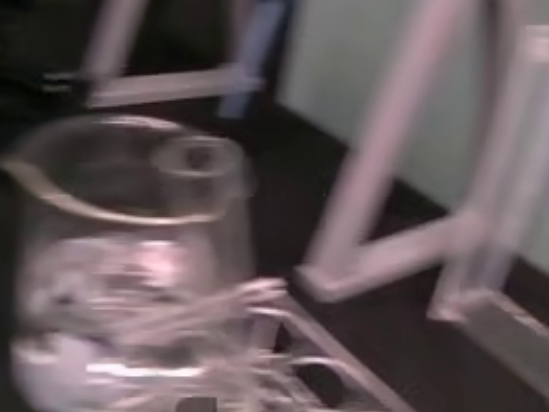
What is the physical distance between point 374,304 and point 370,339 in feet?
0.113

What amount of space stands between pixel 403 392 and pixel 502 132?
0.151 m

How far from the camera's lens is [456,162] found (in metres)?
0.991

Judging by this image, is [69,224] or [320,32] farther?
[320,32]

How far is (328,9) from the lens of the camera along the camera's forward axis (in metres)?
1.087

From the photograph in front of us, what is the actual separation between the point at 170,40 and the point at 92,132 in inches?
18.36

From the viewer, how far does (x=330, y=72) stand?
1.113 metres

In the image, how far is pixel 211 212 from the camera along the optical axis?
1.114 feet

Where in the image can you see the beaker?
(122, 264)

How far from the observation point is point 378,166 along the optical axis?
18.51 inches

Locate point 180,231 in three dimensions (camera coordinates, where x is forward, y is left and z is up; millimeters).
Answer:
(330, 37, -10)

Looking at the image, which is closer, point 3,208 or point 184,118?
point 3,208

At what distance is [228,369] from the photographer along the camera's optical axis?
0.358 metres

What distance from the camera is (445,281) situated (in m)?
0.503

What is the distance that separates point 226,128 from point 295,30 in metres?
0.462

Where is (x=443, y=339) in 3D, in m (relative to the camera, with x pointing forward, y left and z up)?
(0.495, -0.102, -0.080)

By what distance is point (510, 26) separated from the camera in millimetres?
476

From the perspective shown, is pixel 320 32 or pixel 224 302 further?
pixel 320 32
